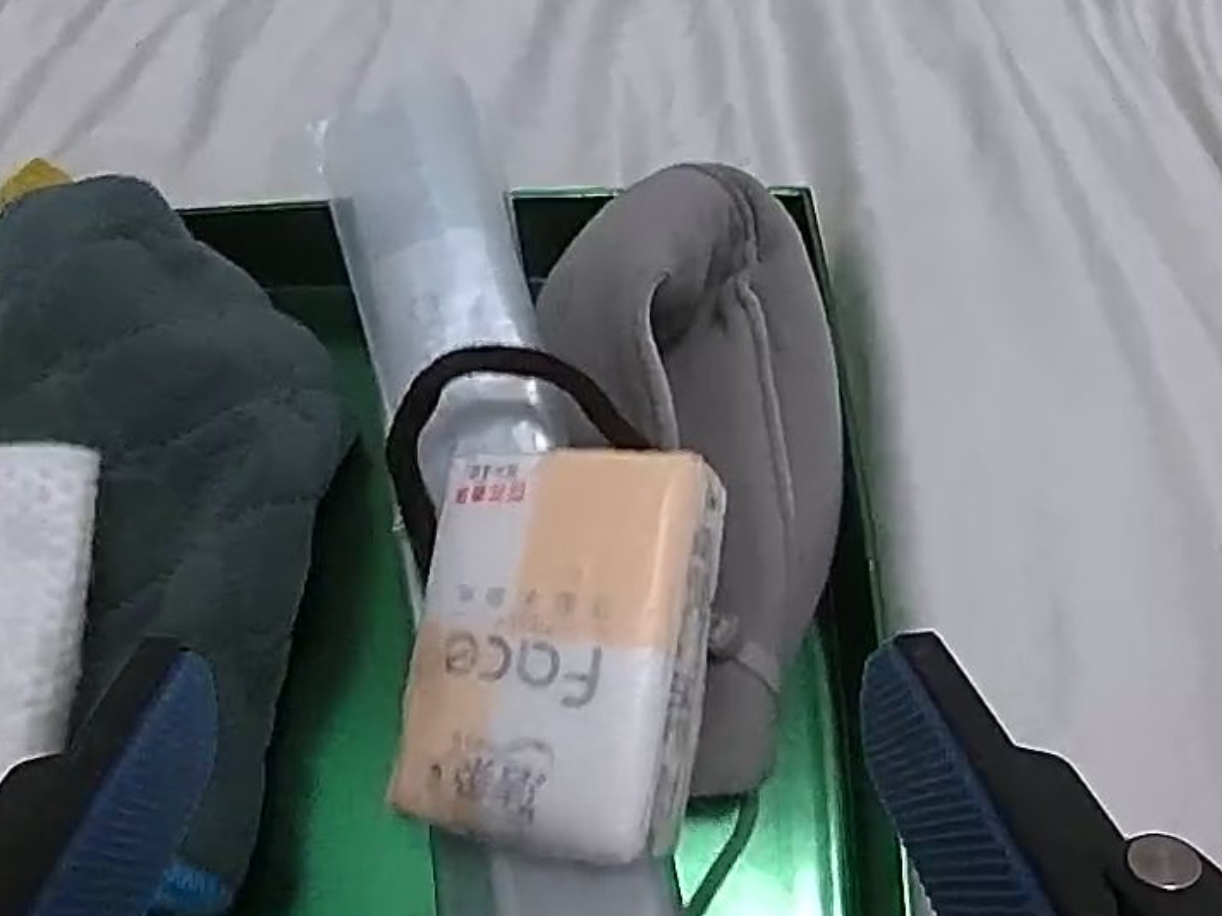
[request] Can you tell me if the orange-and-white tissue pack is too wide for a gripper that opens to 100 mm?
[reply] nope
[request] Using the grey fabric pouch as the origin, is the orange-and-white tissue pack up or down along the image's vertical axis?
[reply] down
